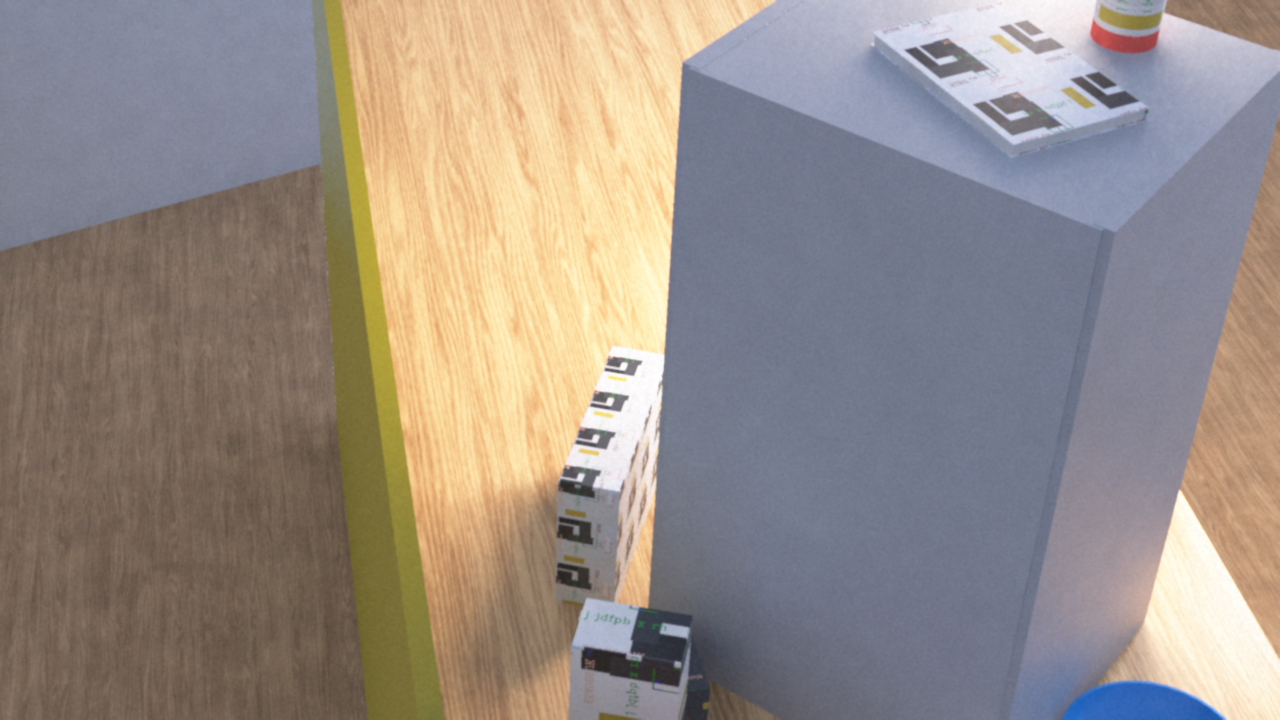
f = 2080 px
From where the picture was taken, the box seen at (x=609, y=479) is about 1.91 m away.
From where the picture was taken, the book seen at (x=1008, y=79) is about 1.56 m away.
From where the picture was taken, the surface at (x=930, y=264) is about 1.53 m away.
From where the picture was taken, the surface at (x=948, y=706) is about 1.74 m away.
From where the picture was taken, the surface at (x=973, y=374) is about 1.55 m away.
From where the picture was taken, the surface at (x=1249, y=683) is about 1.95 m away.
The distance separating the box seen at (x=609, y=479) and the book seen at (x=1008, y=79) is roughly 0.56 m.
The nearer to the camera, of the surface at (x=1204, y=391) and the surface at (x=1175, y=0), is the surface at (x=1204, y=391).
